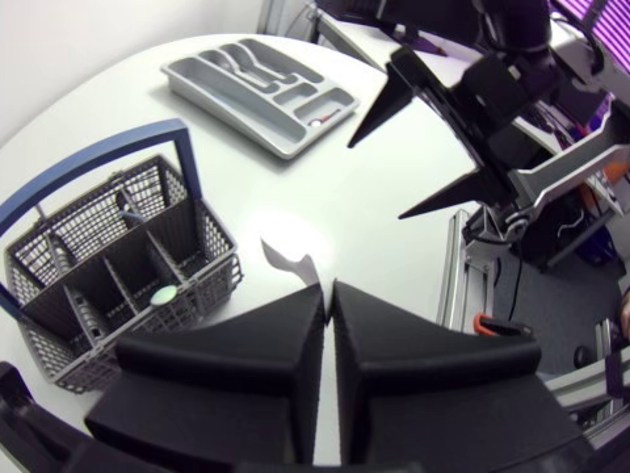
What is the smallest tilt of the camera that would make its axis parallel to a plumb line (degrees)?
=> About 36°.
